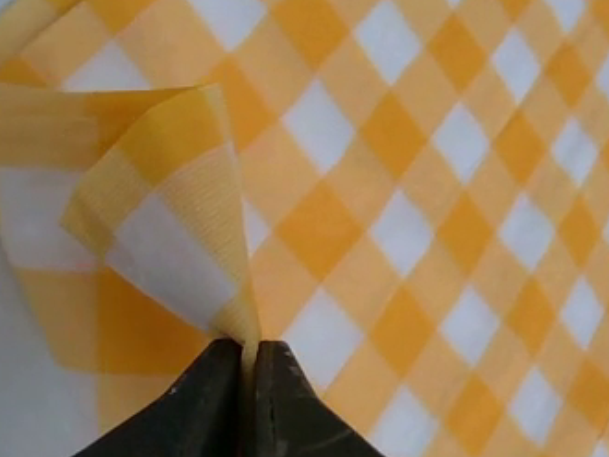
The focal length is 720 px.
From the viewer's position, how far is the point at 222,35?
229 millimetres

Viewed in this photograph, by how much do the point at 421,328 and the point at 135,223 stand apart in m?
0.144

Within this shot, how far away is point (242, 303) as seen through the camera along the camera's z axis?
0.150m

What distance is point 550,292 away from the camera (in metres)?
0.307

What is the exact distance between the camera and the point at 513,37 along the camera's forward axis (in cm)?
31.2

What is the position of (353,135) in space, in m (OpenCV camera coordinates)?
(0.017, -0.032, 0.256)

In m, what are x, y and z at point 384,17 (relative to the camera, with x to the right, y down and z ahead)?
(0.029, -0.077, 0.271)

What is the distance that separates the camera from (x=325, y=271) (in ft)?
0.791

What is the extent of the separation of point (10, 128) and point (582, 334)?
0.249 metres

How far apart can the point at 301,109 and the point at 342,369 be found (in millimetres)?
88

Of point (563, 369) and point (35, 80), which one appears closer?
point (35, 80)

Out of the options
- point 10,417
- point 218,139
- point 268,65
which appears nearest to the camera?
point 218,139

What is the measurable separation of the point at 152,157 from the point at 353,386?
128mm

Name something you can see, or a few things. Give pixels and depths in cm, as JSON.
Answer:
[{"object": "cloth", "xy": [486, 194], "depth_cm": 29.1}]

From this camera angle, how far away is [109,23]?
20.6 cm

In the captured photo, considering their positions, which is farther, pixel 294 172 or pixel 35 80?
pixel 294 172

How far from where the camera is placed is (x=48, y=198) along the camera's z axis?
181 mm

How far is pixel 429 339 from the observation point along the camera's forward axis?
263 mm
